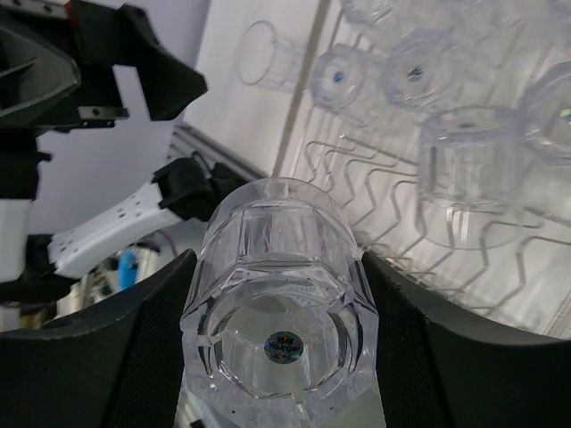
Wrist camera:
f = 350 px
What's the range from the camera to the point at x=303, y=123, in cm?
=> Approx. 50.4 cm
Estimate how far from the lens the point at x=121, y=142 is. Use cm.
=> Approx. 75.0 cm
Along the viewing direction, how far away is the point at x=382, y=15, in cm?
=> Approx. 30.3 cm
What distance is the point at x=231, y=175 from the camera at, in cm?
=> Approx. 62.8 cm
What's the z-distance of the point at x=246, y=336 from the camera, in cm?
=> Approx. 11.1 cm
